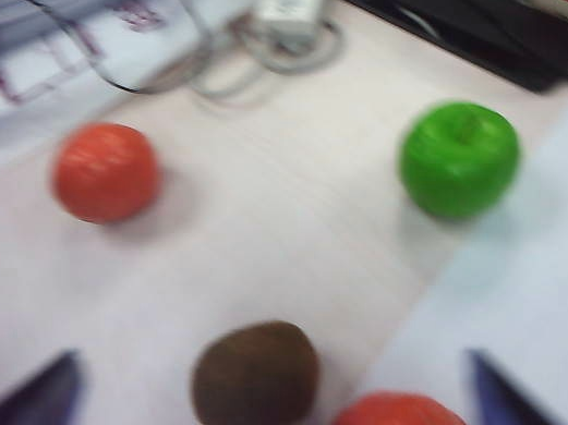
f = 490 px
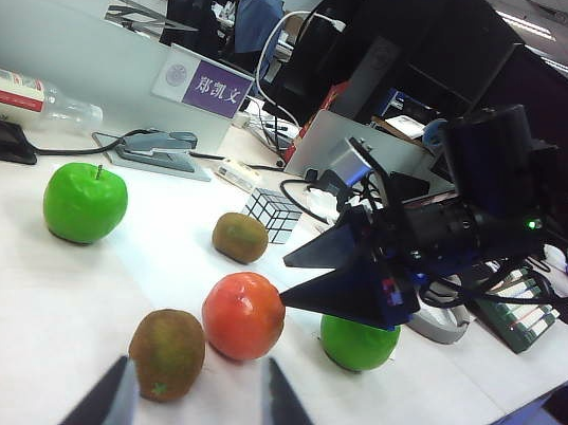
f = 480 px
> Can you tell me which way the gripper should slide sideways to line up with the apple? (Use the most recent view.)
left
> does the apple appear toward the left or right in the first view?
right
